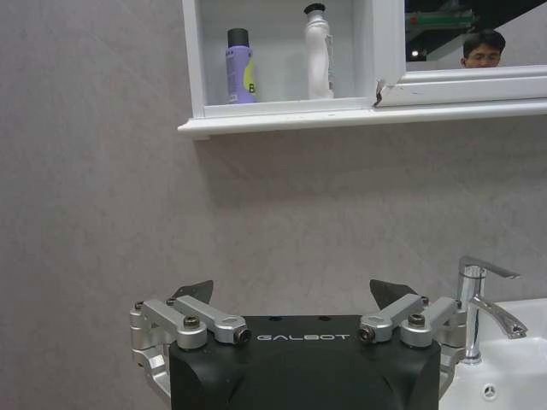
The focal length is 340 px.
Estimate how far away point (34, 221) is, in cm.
59.4
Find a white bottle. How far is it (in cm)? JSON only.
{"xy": [318, 30], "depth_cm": 50.4}
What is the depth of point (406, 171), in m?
0.63
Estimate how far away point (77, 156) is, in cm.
58.5
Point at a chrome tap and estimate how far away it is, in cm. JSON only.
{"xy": [473, 269], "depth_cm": 56.4}
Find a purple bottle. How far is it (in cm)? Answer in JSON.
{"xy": [240, 64], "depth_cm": 51.4}
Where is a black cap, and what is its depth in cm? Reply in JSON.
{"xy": [238, 36], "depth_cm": 51.5}
